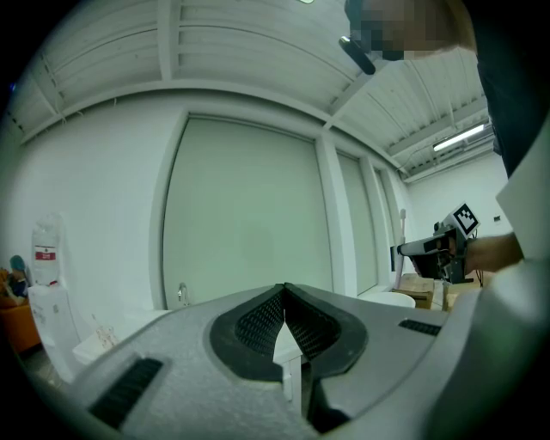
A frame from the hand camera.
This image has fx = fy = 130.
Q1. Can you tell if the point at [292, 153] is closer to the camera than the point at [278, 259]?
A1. No

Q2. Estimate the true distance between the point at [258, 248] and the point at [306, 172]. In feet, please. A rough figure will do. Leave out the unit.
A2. 3

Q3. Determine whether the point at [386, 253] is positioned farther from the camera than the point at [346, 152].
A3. No

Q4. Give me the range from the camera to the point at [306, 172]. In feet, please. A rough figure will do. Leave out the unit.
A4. 5

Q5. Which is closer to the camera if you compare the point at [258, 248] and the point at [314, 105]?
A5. point at [258, 248]

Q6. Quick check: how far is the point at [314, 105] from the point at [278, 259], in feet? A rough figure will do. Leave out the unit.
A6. 6

